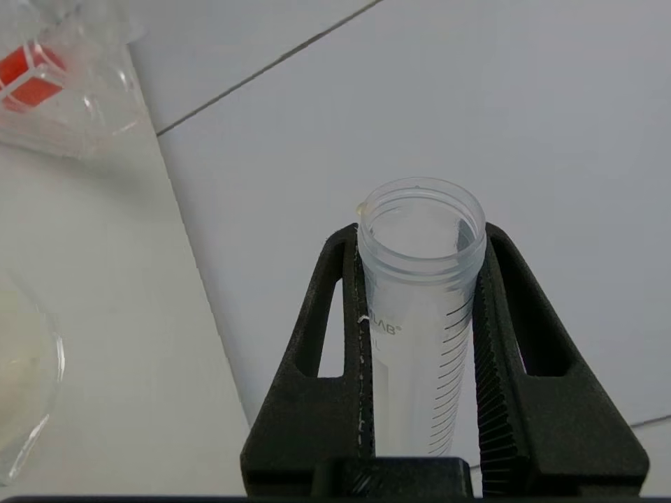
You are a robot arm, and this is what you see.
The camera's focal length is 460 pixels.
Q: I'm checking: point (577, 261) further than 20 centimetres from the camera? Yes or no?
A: Yes
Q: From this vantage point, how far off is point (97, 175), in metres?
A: 0.391 metres
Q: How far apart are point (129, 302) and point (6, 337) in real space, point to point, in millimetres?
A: 92 millimetres
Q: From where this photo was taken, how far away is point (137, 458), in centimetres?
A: 31.5 centimetres
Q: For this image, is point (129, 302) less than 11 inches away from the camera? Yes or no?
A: No
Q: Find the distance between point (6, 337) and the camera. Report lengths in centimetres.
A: 27.9 centimetres
